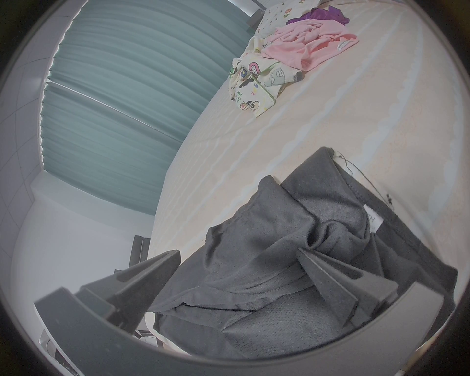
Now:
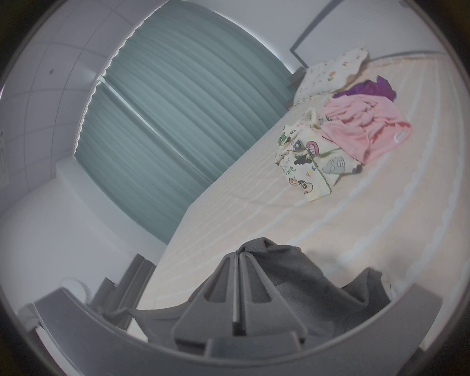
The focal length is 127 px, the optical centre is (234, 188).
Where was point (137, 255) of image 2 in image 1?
[135, 236]
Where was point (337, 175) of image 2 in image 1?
[279, 85]
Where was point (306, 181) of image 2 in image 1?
[253, 100]
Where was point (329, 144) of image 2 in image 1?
[269, 61]
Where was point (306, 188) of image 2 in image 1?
[254, 107]
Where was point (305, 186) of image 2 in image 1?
[253, 106]
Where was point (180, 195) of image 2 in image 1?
[156, 164]
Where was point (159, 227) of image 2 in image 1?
[147, 202]
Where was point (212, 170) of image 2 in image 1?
[181, 130]
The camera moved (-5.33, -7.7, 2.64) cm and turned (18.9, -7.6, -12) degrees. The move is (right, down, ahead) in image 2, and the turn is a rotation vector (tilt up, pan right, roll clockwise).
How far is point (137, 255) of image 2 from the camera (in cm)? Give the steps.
In image 1: (135, 236)
Lens distortion: too large to triangulate
Depth by eye ≈ 163.0 cm
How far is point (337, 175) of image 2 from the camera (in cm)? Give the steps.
In image 1: (279, 85)
Lens distortion: too large to triangulate
Depth by eye ≈ 20.8 cm
